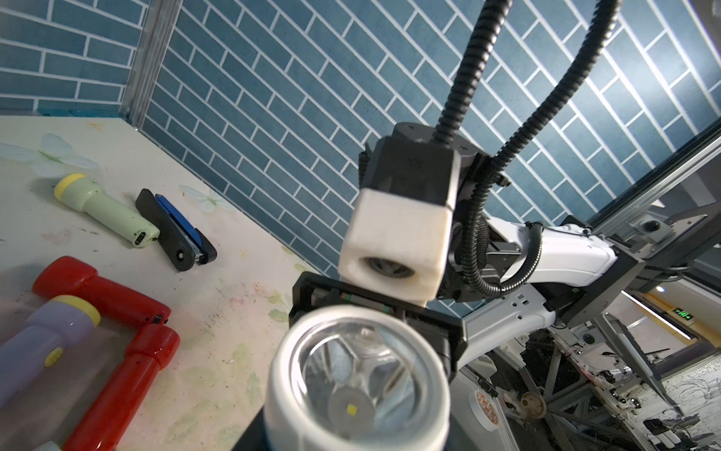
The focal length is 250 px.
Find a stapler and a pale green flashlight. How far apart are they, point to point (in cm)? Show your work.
Stapler: at (189, 249), depth ≈ 39.6 cm
Pale green flashlight: at (79, 191), depth ≈ 34.6 cm
Difference in the image plane ≈ 14.2 cm
Depth difference = 39.6 - 34.6 = 5.0 cm
Distance = √(difference in the image plane² + depth difference²) = √(14.2² + 5.0²) = 15.1 cm
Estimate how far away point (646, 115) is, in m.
0.51
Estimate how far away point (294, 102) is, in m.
0.57
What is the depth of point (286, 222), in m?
0.68
